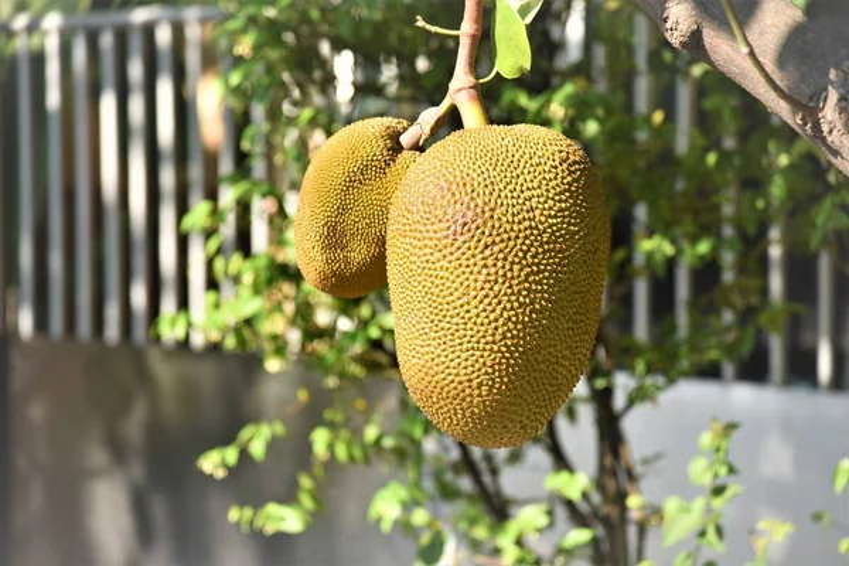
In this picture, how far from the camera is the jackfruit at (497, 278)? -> Approximately 211.1 cm.
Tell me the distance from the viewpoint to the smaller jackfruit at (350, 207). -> Approximately 236.1 cm.
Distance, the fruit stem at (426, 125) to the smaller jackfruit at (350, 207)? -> Approximately 15.7 cm.
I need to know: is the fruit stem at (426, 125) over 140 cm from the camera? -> Yes.
